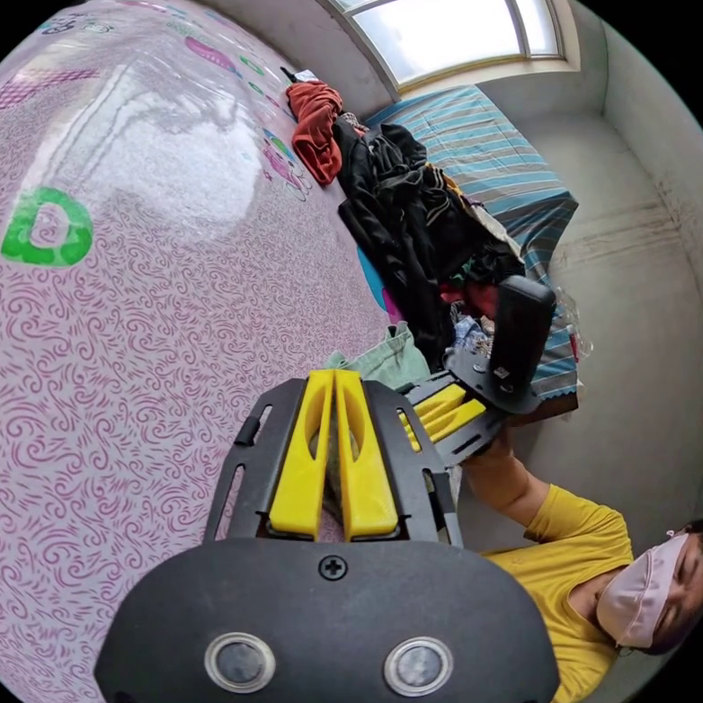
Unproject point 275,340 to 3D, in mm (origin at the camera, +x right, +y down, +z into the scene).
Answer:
(-64, -10, 207)

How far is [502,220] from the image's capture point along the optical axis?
125.7cm

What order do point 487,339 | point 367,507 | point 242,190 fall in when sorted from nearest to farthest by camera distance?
point 367,507 < point 242,190 < point 487,339

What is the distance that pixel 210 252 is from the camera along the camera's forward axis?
16.8 cm

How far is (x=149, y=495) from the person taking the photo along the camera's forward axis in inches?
3.24

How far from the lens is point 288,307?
237mm

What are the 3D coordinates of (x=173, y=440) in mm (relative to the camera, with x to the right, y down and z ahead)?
(-93, 45, 106)

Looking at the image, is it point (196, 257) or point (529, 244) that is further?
point (529, 244)

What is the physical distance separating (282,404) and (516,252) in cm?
127.0

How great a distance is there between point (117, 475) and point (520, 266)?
4.423 feet

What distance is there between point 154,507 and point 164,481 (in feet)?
0.05

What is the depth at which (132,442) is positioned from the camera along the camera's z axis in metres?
0.08

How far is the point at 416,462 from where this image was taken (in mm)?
77

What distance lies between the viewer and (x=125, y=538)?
6.1 centimetres

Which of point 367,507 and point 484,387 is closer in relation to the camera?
point 367,507

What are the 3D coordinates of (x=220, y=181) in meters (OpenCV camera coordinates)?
(-0.121, -0.170, 0.196)

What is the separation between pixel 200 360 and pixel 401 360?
0.34 metres

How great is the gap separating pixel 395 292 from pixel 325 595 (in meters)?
0.60

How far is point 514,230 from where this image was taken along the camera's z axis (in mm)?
1265

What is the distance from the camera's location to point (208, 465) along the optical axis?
0.391 feet

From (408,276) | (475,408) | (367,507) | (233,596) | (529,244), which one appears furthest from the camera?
(529,244)

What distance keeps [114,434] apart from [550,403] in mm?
1728

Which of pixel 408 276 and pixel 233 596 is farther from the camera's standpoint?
pixel 408 276
